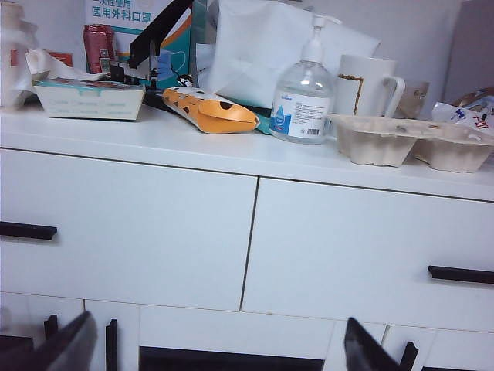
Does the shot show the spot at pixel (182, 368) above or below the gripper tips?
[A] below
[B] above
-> [A]
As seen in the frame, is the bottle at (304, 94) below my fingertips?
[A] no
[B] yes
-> [A]
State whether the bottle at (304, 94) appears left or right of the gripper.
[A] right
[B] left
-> [A]
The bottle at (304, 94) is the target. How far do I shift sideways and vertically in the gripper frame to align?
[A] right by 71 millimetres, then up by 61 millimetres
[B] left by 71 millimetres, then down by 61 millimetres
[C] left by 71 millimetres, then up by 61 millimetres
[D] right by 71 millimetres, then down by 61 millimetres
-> [D]
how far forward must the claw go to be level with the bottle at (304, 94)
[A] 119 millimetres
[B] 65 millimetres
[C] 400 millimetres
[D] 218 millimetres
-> [C]
